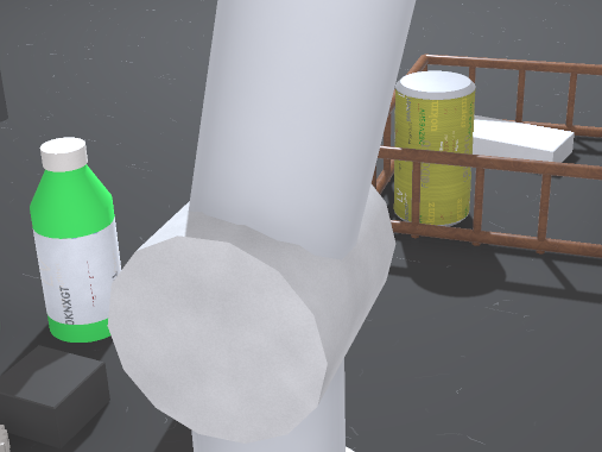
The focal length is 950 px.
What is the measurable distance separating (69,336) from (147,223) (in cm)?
19.2

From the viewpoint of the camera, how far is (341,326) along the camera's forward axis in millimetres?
371

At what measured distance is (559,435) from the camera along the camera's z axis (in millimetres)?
565

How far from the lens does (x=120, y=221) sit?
0.845 m

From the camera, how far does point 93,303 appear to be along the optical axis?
2.161 ft

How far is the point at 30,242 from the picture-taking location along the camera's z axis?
2.670ft

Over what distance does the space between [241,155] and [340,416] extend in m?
0.143

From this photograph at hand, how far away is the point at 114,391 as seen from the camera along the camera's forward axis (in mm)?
616

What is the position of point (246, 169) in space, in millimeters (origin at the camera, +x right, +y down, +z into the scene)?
(-20, -21, 348)

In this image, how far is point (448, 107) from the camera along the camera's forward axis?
0.762m

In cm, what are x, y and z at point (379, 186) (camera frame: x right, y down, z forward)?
(7.2, -3.7, 86.9)

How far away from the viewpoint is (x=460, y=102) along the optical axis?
76.5cm

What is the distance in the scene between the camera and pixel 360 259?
396 millimetres

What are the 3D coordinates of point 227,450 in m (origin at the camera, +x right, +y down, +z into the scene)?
(-0.032, 0.097, 0.414)
